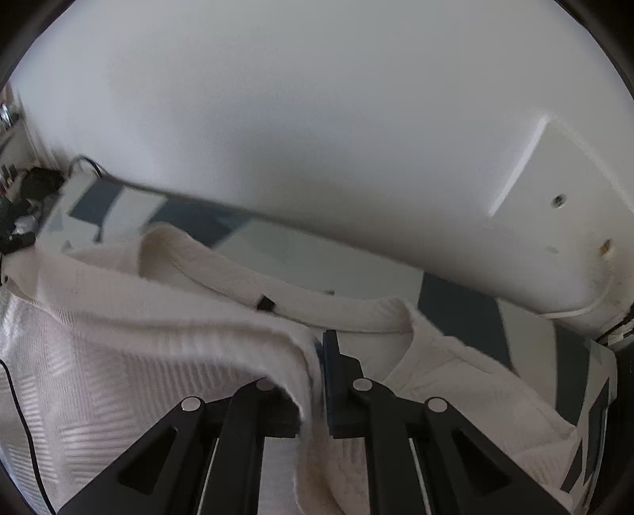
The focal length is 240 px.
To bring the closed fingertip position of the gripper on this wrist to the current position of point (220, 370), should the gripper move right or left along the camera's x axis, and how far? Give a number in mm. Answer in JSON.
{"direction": "left", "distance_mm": 48}

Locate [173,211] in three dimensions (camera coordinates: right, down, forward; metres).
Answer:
(-0.142, -0.060, 0.210)

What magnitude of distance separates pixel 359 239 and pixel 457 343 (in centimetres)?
11.1

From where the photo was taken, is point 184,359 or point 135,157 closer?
point 184,359

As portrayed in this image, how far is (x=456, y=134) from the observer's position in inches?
4.00

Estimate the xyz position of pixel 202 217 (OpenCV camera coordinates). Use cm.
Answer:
(-10.5, -4.9, 20.7)

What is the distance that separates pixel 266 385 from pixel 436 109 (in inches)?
5.85

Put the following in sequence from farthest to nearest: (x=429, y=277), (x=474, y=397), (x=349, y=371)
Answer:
1. (x=429, y=277)
2. (x=474, y=397)
3. (x=349, y=371)

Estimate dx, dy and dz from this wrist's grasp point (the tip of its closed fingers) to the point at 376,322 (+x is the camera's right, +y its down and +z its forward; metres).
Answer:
(0.038, -0.003, 0.022)

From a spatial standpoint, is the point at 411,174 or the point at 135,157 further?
the point at 135,157

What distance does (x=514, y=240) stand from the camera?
13.4cm

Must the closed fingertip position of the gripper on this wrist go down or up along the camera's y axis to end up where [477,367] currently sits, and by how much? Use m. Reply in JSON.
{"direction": "down", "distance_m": 0.030}

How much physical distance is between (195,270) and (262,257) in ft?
0.175

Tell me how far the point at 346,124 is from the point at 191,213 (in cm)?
16.4

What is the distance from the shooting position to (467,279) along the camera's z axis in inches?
7.28

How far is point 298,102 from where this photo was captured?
119 mm

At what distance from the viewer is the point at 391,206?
0.526 feet

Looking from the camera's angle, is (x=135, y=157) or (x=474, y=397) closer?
(x=474, y=397)

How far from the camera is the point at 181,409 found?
0.195 feet

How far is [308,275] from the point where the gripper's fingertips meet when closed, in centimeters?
6.3

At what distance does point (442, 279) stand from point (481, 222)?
6.3 centimetres

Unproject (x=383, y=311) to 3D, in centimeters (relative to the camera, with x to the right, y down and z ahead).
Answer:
(4.4, 2.6, 15.2)

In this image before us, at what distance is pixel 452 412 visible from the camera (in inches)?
2.24

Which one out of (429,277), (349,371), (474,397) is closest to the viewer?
(349,371)

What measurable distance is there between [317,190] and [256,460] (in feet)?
0.538

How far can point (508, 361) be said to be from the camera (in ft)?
0.476

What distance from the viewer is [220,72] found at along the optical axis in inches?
4.27
